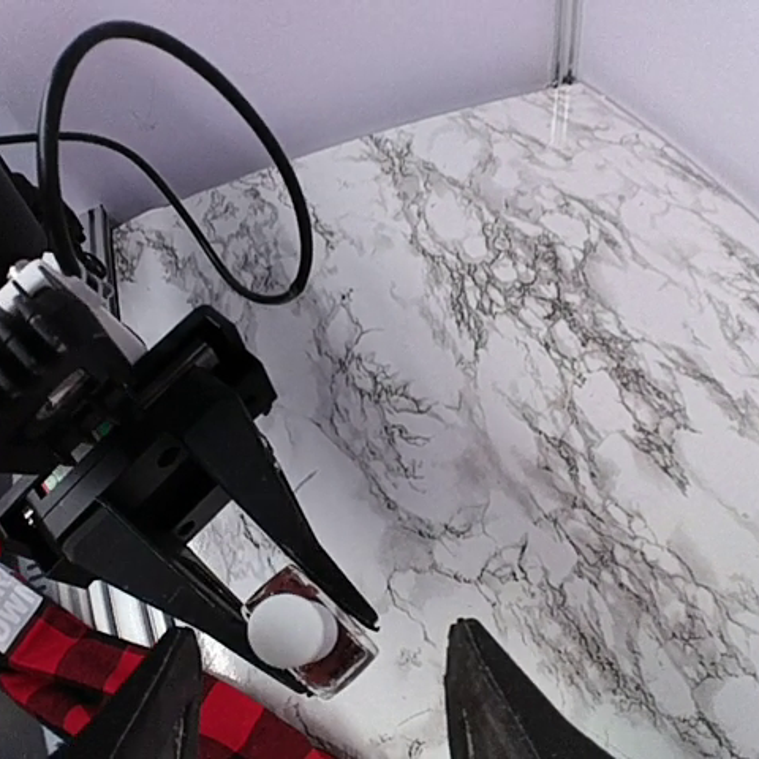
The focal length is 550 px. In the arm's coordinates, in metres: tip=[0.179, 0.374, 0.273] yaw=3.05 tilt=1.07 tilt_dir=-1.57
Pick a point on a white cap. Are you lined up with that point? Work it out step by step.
White cap: at (293, 631)
Where the gripper would land if lowered straight down: (347, 666)
Offset right in the image: about -0.008 m
Offset up in the image: about 0.005 m
Image right, in the arm's axes = (cos(yaw), sin(yaw)) = (cos(3.05), sin(3.05)) = (-0.996, 0.091)
Image up, in the arm's axes = (-sin(yaw), cos(yaw)) = (-0.091, -0.996)
Move = offset right * image right + offset up * image up = -0.008 * (-0.996, 0.091) + 0.005 * (-0.091, -0.996) = (0.008, -0.006) m
New position = tip + move = (0.179, 0.374) + (0.008, -0.006) = (0.187, 0.368) m
Length of the move = sqrt(0.008^2 + (-0.006)^2) = 0.010 m
Lined up (within 0.02 m)? 0.010 < 0.02, so yes
